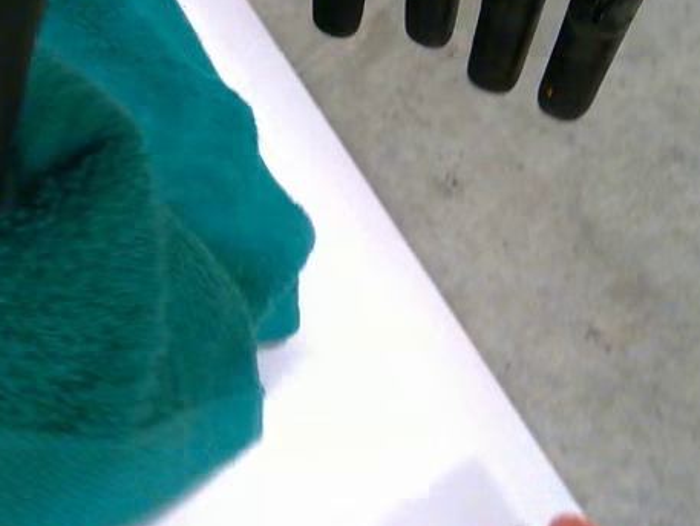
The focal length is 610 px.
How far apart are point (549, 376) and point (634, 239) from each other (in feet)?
0.518

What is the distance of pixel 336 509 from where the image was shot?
277mm

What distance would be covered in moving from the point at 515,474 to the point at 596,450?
0.151 meters

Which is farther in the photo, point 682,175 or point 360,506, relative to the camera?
point 682,175

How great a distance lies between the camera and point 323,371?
338 millimetres

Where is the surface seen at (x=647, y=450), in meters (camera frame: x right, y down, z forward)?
(0.283, 0.178, 0.597)

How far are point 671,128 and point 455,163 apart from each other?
20.1 cm

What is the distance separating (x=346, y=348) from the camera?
0.376 meters

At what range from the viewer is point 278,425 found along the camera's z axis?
0.276 meters

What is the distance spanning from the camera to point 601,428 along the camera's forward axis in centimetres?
61.0

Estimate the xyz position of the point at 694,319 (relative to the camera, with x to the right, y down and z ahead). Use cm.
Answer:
(31.8, 5.2, 57.1)

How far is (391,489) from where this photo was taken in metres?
0.326

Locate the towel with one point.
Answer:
[72, 368]

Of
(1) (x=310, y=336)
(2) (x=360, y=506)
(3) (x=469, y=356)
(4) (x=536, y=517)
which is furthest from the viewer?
(3) (x=469, y=356)

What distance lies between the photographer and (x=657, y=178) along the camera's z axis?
568mm

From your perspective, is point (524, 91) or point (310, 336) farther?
point (524, 91)

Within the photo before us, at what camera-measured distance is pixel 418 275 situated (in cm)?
62.4

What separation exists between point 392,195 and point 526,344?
8.14 inches
